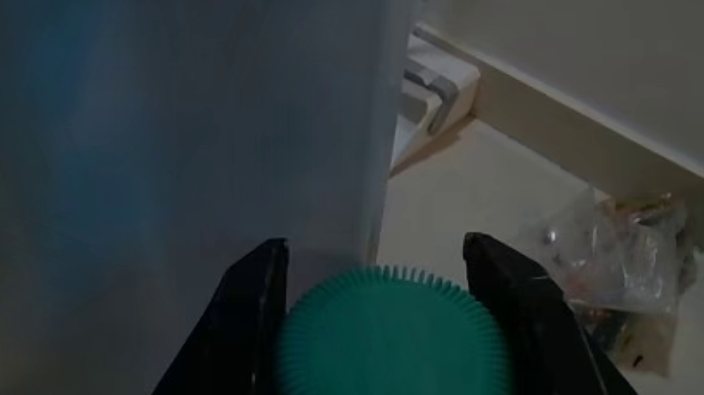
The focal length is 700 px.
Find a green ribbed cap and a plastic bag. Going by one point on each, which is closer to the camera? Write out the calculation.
Green ribbed cap: at (396, 383), depth ≈ 7.6 cm
Plastic bag: at (611, 262), depth ≈ 66.4 cm
Compare the depths: 7.6 < 66.4
Answer: green ribbed cap
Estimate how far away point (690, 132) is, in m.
0.769
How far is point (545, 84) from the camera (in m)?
0.861
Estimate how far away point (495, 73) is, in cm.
89.2
